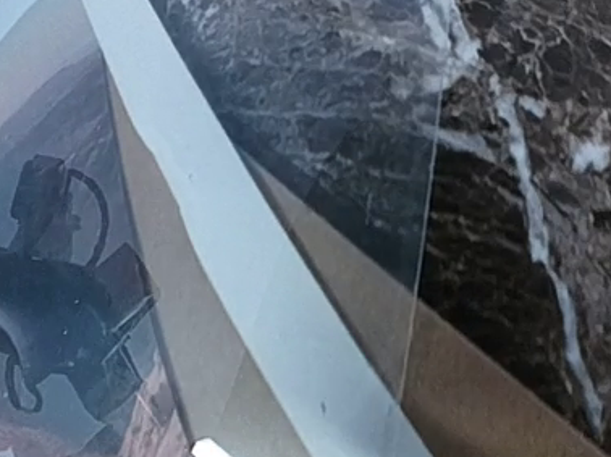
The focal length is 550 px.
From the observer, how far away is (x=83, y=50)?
0.195m

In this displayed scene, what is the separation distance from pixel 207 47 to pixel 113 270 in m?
0.075

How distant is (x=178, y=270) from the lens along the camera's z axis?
15.3 centimetres

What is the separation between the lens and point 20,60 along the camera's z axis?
220 mm

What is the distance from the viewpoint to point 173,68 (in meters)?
0.169

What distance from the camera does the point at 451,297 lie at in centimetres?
11.9

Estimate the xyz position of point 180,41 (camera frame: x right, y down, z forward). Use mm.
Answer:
(-42, -62, 174)

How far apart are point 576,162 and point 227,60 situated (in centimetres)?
10.5

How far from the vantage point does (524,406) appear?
0.106 meters

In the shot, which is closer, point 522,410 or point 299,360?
point 522,410

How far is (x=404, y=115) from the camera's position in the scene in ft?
0.433

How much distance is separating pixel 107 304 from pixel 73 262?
2.3cm

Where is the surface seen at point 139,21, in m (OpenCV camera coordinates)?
(-0.060, -0.073, 0.183)

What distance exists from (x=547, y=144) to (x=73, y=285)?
0.490ft

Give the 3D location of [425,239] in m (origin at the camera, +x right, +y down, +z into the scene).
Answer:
(0.027, 0.003, 0.125)

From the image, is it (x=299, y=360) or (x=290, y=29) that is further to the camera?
(x=290, y=29)

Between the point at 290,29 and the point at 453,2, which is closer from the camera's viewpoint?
the point at 453,2

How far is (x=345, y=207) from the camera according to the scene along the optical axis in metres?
0.135

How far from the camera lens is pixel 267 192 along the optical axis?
14.5cm

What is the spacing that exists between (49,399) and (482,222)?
154 mm

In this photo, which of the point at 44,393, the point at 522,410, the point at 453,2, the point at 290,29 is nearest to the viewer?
the point at 522,410

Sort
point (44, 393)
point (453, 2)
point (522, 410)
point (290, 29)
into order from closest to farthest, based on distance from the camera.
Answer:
point (522, 410)
point (453, 2)
point (290, 29)
point (44, 393)

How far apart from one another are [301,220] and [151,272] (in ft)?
0.165
